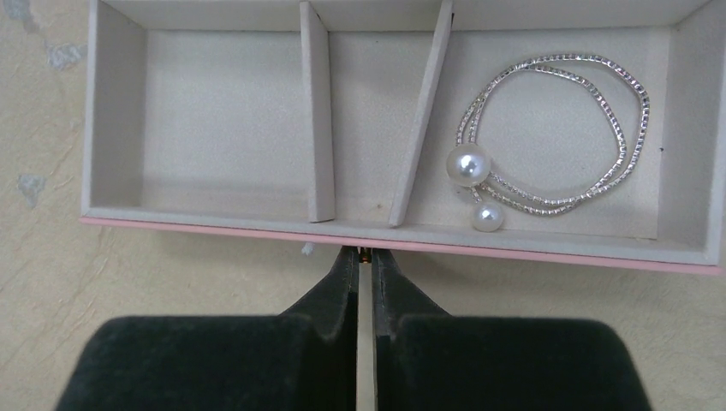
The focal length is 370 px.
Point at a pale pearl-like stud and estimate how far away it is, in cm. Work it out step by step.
Pixel: (467, 160)
Edge pixels: (446, 165), (490, 165)
Apparent size = 490 - 446 = 44 px
Physical size ≈ 1.6 cm
Depth = focal length × physical size / apparent size = 370 × 1.6 / 44 = 13.5 cm
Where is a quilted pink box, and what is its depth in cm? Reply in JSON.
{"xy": [276, 107], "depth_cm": 16.3}
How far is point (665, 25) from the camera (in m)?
0.135
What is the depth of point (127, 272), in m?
0.185
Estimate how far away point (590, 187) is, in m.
0.143
